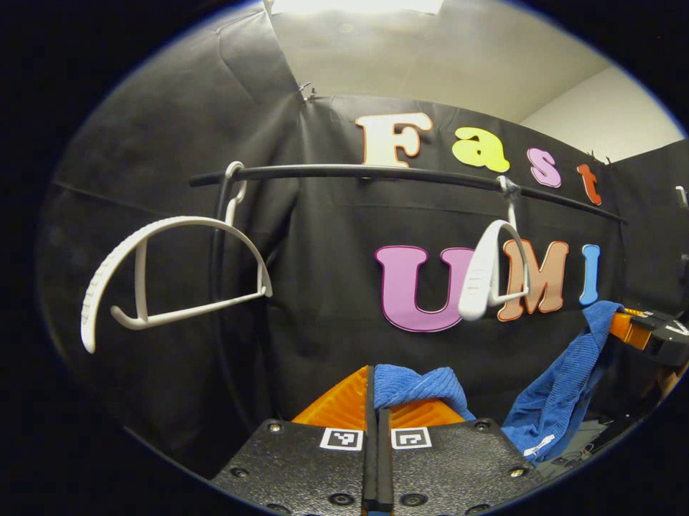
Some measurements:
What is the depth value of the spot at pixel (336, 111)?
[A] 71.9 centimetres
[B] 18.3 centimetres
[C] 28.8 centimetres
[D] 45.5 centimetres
[A] 71.9 centimetres
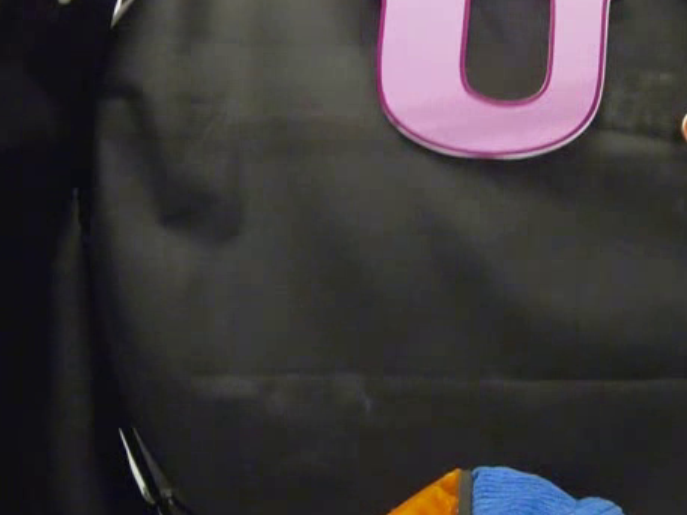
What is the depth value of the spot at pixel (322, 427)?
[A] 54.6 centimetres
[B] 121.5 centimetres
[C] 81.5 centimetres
[A] 54.6 centimetres
